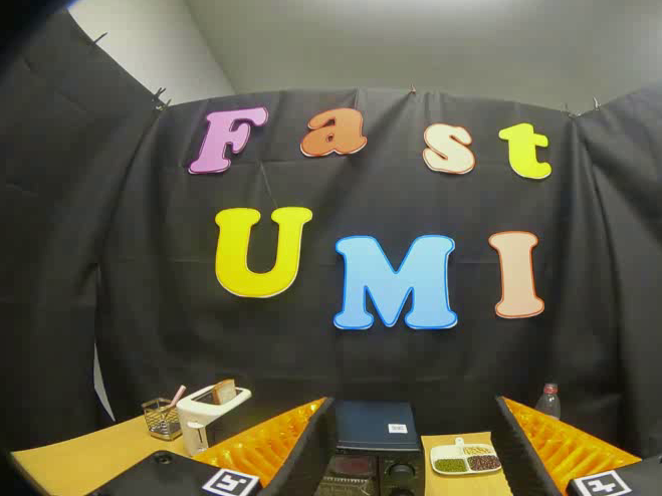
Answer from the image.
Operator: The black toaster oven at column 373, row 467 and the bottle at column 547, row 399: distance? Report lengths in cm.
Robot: 41 cm
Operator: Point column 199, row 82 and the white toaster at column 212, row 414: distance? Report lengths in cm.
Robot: 228 cm
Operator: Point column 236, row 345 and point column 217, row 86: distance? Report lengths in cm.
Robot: 224 cm
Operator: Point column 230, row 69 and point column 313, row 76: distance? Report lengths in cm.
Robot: 76 cm
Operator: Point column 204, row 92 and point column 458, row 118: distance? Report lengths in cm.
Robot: 186 cm
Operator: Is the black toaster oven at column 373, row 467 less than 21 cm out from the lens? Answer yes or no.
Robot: no
